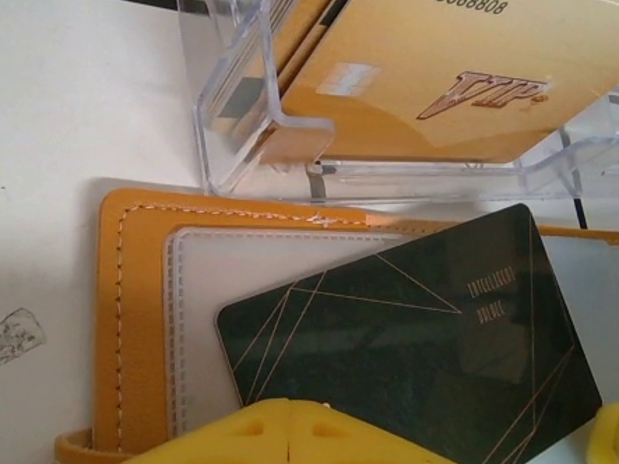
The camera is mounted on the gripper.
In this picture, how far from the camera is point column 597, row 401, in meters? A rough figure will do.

0.14 meters

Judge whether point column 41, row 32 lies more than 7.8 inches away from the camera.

Nope

